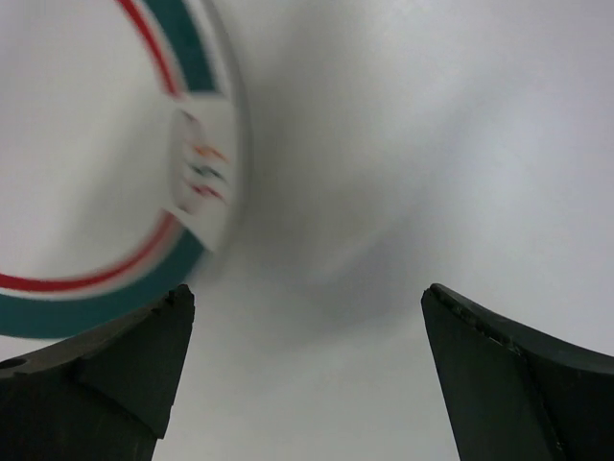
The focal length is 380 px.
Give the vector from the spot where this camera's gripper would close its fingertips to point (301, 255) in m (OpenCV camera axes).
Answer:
(-0.003, -0.013, 0.037)

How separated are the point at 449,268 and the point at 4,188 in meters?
0.212

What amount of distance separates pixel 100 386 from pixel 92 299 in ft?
0.375

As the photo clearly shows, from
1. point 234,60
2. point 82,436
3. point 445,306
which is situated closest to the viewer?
point 82,436

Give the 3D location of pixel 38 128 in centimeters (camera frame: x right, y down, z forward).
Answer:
(-11.4, -4.5, 15.4)

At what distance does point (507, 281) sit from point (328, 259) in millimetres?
92

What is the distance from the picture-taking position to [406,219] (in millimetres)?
174

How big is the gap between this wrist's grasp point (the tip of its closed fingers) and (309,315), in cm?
5.7

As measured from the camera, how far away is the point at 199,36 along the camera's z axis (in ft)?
0.448

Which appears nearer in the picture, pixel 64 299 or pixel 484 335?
pixel 484 335

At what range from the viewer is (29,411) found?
0.202 ft

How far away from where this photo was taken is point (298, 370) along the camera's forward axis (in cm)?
22.1

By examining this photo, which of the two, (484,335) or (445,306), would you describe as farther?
(445,306)

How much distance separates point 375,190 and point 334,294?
60mm

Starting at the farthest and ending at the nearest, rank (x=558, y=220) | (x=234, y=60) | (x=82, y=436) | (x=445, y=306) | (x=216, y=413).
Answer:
(x=216, y=413)
(x=558, y=220)
(x=234, y=60)
(x=445, y=306)
(x=82, y=436)

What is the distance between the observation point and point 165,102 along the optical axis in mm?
147

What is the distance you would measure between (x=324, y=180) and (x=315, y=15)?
6.4cm

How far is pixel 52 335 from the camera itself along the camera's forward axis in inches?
7.35

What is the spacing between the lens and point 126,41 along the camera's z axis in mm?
138

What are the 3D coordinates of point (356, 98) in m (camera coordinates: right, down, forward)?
(0.018, -0.055, 0.151)

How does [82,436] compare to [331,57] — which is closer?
[82,436]

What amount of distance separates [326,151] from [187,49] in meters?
0.066

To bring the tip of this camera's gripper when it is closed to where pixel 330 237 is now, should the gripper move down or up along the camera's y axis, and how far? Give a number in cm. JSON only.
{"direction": "up", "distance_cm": 2.2}

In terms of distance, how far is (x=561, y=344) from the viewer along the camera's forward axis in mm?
85

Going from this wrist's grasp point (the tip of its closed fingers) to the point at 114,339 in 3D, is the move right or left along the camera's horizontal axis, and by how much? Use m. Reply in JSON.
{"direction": "left", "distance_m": 0.045}

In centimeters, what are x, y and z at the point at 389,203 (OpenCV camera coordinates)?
(3.6, -1.5, 17.1)

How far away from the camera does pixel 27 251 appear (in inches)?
7.06
